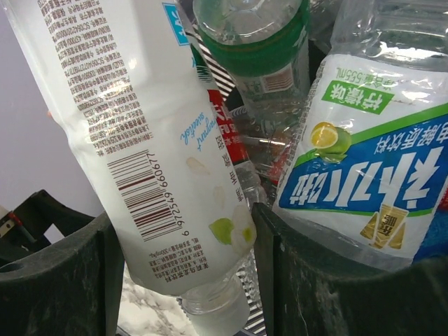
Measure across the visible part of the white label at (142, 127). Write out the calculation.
True size ≈ 5.2 cm
Edges: (75, 155), (208, 100)
Size in pixels = √((208 - 75)² + (155 - 100)²) = 144 px
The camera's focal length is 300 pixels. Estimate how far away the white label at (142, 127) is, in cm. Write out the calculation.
Depth = focal length × true size / size in pixels = 300 × 5.2 / 144 = 10.8 cm
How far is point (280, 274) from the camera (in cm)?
8.8
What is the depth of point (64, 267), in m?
0.07
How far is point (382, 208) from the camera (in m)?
0.12
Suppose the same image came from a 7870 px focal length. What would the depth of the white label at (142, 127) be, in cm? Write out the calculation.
Depth = focal length × true size / size in pixels = 7870 × 5.2 / 144 = 284.2 cm
